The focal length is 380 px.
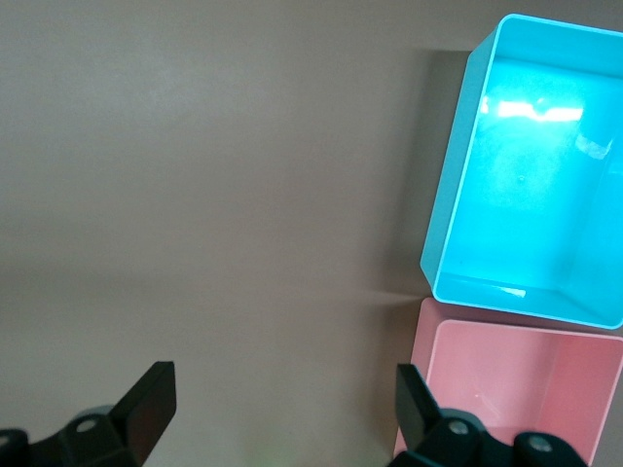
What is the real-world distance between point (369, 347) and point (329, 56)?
0.421 m

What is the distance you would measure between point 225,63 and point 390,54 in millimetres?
217

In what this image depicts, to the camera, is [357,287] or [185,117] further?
[357,287]

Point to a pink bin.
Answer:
(506, 388)

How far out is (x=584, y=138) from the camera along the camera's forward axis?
20.04 inches

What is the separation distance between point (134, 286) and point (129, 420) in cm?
49.4

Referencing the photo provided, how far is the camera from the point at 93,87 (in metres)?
0.499

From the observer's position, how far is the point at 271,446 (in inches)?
24.38

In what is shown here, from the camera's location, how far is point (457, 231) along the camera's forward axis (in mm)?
539

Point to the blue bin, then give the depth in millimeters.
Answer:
[526,196], 527 millimeters

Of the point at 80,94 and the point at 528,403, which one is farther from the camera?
the point at 528,403

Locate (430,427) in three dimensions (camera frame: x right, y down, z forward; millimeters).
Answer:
(35, 57, 111)

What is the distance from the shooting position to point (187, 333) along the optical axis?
0.576 metres

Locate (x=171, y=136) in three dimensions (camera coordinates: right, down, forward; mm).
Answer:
(-194, -134, 512)

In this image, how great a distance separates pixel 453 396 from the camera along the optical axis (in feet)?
1.946

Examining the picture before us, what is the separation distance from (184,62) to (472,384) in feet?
2.074

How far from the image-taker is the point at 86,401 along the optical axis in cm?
60.3

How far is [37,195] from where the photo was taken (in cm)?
53.1

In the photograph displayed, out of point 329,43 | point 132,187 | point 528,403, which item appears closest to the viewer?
point 329,43
